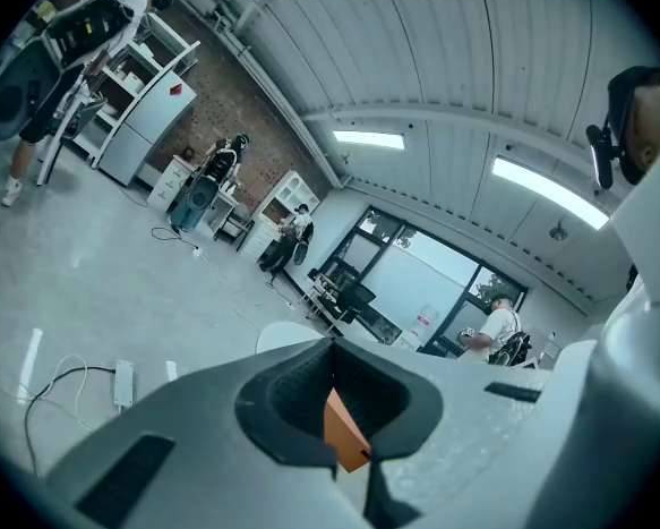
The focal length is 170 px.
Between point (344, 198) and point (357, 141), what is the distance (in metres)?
1.940

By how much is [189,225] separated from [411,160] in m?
3.432

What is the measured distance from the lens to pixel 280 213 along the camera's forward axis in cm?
371.2

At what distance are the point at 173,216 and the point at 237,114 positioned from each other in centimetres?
206.6

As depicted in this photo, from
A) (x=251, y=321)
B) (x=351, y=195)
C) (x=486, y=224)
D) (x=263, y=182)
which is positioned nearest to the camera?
(x=251, y=321)

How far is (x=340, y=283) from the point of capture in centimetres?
373.0

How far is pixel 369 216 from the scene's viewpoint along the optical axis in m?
3.967

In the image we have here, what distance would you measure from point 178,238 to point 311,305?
8.266 feet

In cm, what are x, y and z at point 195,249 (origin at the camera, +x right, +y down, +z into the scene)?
(-162.2, -15.9, 174.8)

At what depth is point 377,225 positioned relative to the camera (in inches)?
148.87

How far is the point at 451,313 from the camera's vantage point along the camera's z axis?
254.2 cm

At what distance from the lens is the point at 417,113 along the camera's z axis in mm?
1324

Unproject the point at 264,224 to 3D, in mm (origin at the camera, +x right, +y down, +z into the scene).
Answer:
(-1211, -725, 2987)

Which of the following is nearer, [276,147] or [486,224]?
[486,224]

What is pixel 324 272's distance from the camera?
401.0 cm

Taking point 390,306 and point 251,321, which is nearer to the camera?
point 251,321

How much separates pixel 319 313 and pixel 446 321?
2.266 m

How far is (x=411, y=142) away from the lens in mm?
1942

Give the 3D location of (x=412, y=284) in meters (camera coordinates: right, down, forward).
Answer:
(1.532, 0.390, 3.013)

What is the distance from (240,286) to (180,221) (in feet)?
4.012

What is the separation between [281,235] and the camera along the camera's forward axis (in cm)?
331.4

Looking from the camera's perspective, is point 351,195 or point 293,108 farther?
point 351,195

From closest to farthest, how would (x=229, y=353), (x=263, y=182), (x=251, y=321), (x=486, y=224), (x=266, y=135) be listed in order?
(x=229, y=353) < (x=251, y=321) < (x=486, y=224) < (x=266, y=135) < (x=263, y=182)
